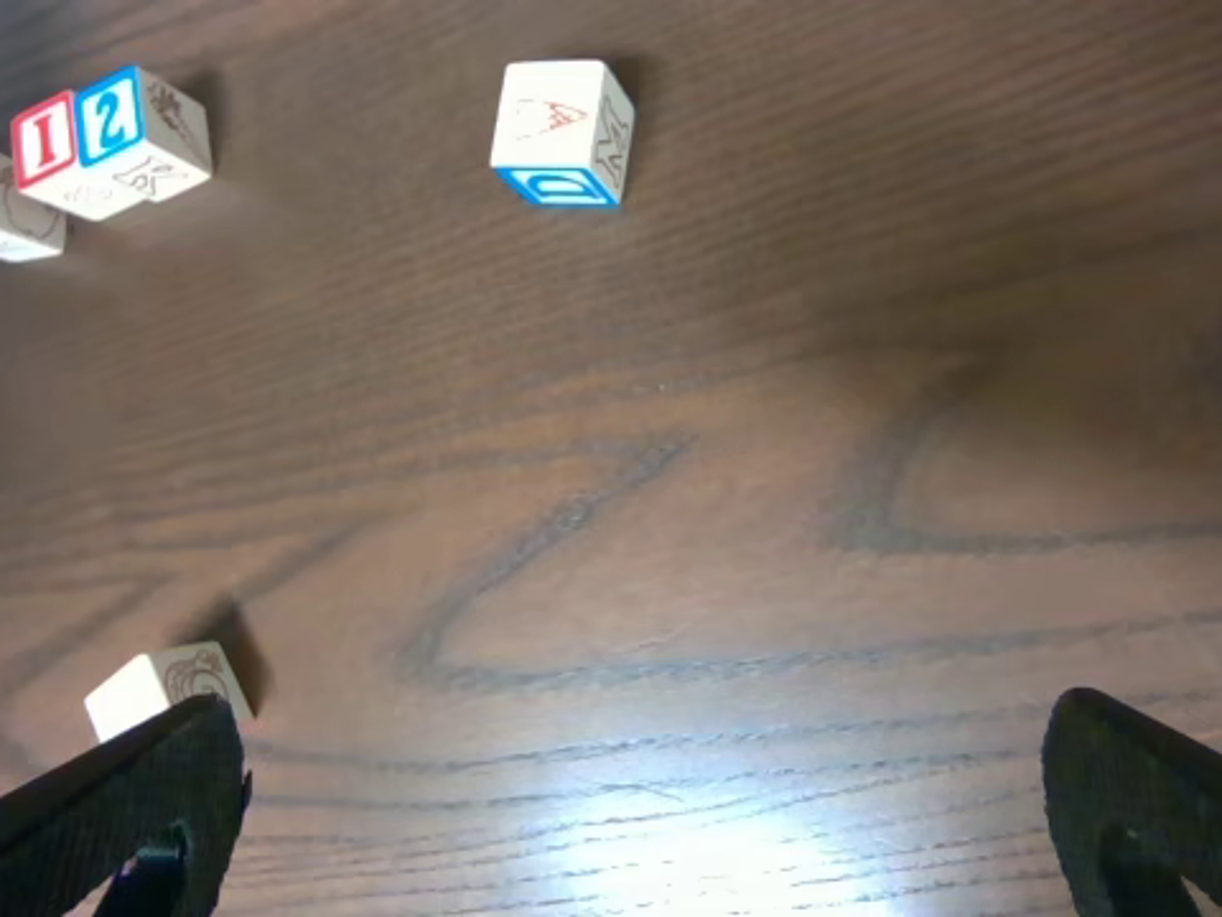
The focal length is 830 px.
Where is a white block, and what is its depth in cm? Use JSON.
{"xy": [563, 138], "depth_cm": 22.3}
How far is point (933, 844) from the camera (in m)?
0.204
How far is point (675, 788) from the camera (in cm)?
22.6
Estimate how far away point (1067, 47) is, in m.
0.210
